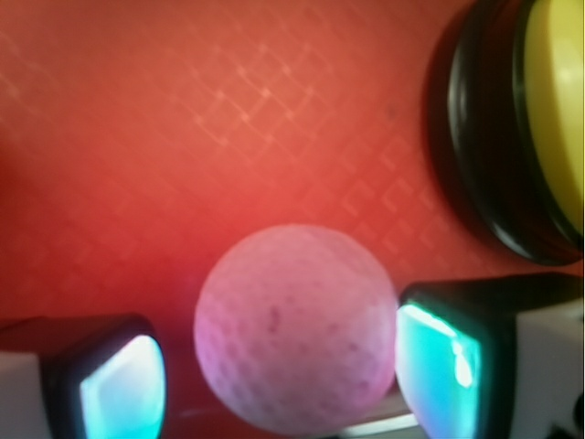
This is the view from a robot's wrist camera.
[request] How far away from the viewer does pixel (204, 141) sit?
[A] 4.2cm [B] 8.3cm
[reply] B
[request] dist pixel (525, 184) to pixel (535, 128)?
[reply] 1.4cm
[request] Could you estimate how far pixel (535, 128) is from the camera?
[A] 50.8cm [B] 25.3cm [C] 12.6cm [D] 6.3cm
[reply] D
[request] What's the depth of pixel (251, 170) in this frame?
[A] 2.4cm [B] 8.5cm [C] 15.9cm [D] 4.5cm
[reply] B
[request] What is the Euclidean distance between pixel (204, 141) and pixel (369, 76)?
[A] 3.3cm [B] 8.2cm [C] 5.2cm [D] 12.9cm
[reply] C
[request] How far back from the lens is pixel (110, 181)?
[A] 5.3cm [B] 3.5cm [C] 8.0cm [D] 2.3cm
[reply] C
